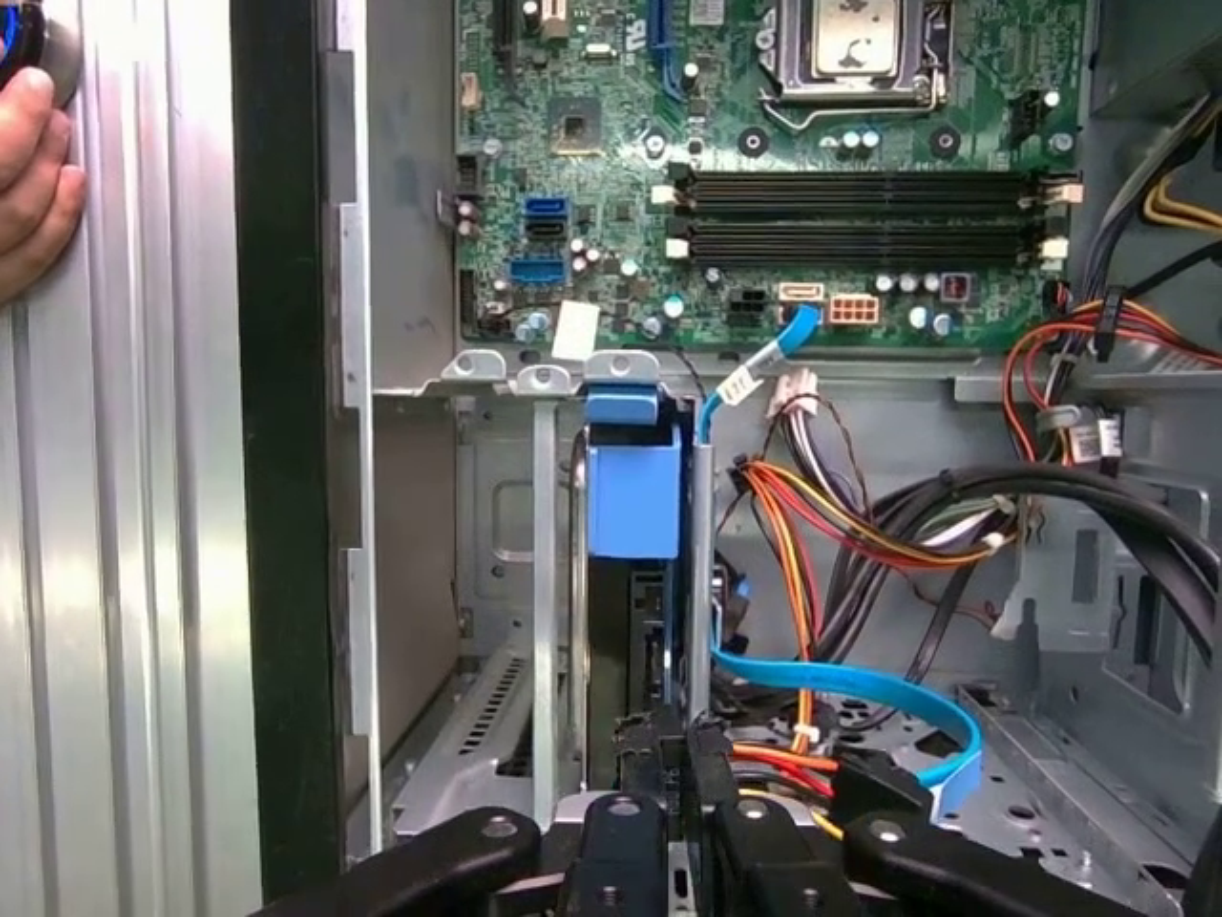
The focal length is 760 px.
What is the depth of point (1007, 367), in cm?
28.8
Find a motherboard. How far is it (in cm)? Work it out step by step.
Location: (694, 167)
Edge pixels: (457, 176), (1074, 176)
Span in the image = 1074 − 457 = 617 px
Actual span ≈ 23.9 cm
Distance from the camera = focal length × actual span / span in the image = 760 × 23.9 / 617 = 29.4 cm
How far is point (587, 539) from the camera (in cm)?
17.9
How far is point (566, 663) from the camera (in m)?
0.19
